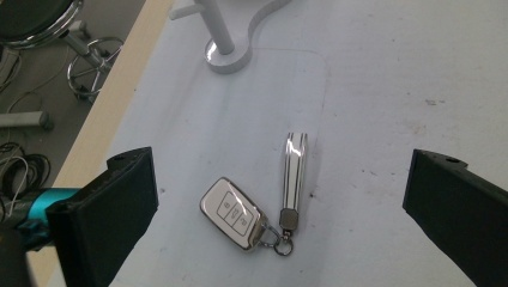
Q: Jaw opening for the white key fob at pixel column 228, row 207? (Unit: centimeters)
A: I'd estimate 3.6 centimeters.
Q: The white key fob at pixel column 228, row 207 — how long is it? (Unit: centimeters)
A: Around 6.5 centimeters long.
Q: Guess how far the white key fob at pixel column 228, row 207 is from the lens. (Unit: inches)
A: Close to 9.1 inches.
